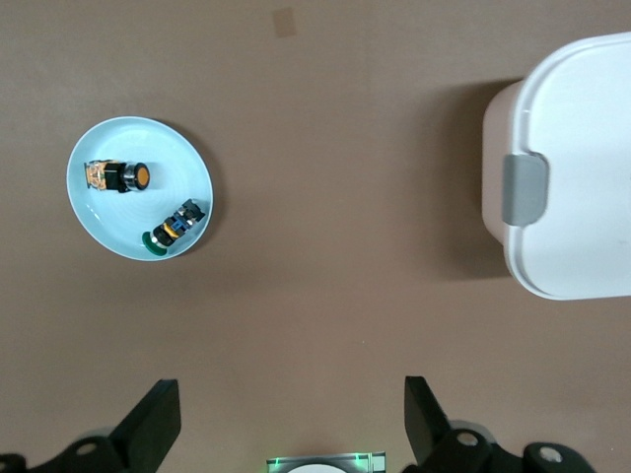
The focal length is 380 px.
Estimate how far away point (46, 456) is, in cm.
63.7
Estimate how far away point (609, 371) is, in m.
0.57
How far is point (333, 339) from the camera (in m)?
0.56
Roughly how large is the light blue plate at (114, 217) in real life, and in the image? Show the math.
Physical size: about 18.6 cm
Edge pixels: (85, 133), (194, 243)
Size in the image = sqrt((194 - 85)^2 + (243 - 133)^2) = 155 px
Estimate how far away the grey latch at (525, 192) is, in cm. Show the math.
Physical size: about 6.3 cm
Edge pixels: (525, 155), (525, 225)
Size in the image = 225 - 155 = 70 px
Distance = focal length * physical size / size in the image = 380 * 6.3 / 70 = 34.2 cm
